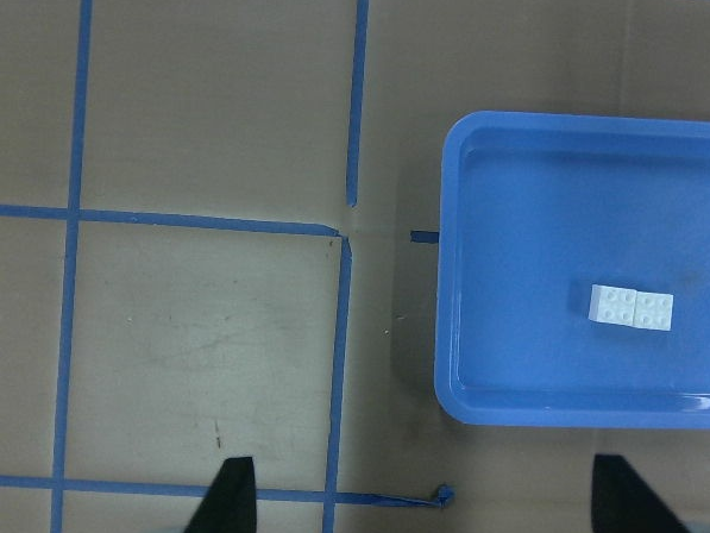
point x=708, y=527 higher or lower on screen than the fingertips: Lower.
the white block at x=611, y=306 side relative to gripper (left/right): Right.
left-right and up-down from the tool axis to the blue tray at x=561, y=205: 148 mm to the right and 72 mm up.
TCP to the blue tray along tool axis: 356 mm.
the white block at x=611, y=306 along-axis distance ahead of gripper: 329 mm.
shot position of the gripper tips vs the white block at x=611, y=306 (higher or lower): Lower.
